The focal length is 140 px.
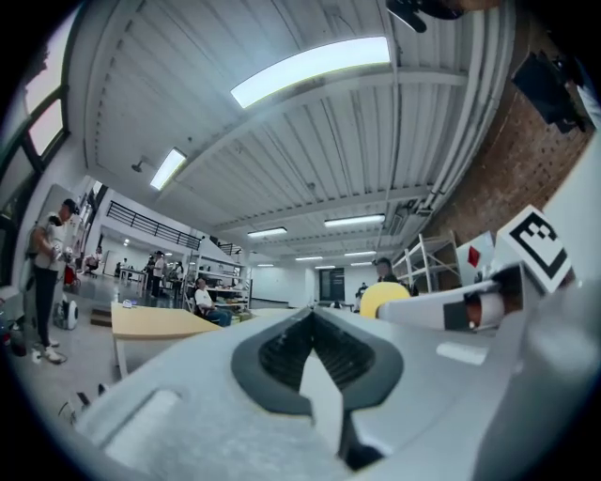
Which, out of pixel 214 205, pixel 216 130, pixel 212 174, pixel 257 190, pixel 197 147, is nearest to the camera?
pixel 216 130

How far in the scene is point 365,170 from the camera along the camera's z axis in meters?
1.809

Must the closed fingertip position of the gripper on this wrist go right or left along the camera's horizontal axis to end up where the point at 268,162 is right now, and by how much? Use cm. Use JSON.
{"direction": "left", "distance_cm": 50.7}

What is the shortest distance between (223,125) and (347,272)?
4869mm

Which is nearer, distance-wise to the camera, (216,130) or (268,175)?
(216,130)

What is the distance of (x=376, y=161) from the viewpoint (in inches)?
64.07

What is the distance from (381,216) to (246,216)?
9.453 feet

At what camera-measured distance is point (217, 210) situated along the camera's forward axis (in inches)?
115.69

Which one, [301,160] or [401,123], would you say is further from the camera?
[301,160]

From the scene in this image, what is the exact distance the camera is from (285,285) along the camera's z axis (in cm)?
460.8

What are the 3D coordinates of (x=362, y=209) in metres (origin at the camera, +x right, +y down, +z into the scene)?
(1.205, -0.621, 2.786)

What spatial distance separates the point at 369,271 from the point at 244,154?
470.2 centimetres

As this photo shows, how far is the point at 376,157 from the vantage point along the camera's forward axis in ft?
5.143

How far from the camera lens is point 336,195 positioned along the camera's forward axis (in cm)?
241.3

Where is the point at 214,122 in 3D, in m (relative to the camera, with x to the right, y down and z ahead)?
(-0.978, -1.261, 1.114)

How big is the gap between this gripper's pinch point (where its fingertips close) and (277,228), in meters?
3.005

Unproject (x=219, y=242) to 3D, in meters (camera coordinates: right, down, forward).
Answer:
(-3.605, 0.169, 5.415)

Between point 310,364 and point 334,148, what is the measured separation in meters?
2.021

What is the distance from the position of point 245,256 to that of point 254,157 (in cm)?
317.4

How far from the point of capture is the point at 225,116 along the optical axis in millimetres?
1067

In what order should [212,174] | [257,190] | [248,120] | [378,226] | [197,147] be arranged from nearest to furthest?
[248,120]
[197,147]
[212,174]
[257,190]
[378,226]

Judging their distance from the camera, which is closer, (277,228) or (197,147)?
(197,147)

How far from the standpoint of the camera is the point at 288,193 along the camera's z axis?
2400mm

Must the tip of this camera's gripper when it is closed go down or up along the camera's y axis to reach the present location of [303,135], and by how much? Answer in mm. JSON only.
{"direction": "up", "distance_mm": 1202}

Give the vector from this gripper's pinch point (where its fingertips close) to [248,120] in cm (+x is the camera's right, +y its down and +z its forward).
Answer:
(-52.9, -114.3, 91.6)

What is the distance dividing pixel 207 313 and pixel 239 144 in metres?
2.992

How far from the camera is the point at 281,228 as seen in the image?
3019mm
